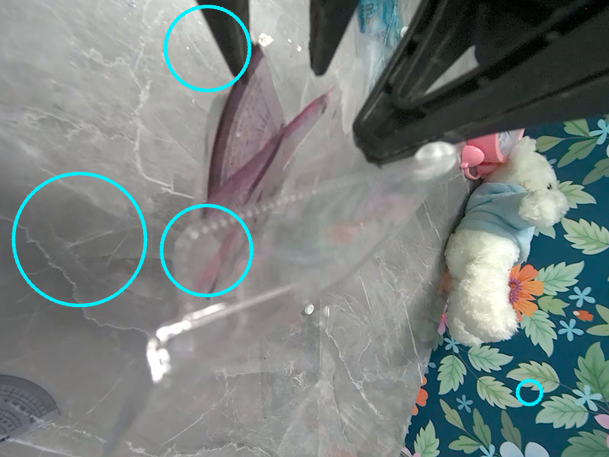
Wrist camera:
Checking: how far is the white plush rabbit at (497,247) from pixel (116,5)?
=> About 0.504 meters apart.
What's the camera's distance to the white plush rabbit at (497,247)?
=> Looks like 0.481 meters.
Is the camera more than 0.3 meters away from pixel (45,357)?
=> No.
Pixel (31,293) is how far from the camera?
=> 0.203 meters.
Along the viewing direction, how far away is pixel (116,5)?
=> It's roughly 0.206 meters from the lens.
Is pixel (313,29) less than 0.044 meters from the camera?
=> No.
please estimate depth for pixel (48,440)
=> Maybe 0.224 meters.
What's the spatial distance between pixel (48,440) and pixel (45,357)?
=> It comes to 0.064 meters.
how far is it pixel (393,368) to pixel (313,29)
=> They're about 0.537 meters apart.
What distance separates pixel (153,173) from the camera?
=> It's roughly 0.238 meters from the lens.
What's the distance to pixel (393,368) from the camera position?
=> The depth is 0.534 meters.
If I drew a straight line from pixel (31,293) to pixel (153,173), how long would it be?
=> Just about 0.107 meters.
